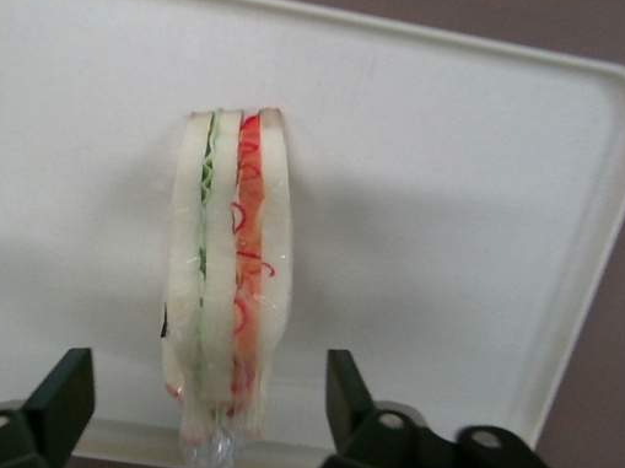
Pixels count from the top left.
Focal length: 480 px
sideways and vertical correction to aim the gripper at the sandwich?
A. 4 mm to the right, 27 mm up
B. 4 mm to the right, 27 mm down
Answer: A
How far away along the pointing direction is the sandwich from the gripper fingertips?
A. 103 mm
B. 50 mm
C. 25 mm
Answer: C
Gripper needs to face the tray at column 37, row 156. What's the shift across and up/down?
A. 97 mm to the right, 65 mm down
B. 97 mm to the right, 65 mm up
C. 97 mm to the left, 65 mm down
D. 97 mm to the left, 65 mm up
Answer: D
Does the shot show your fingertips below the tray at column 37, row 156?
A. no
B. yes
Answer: B
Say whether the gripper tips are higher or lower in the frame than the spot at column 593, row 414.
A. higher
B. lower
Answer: A
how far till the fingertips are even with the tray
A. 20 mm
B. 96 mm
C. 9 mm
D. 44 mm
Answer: B
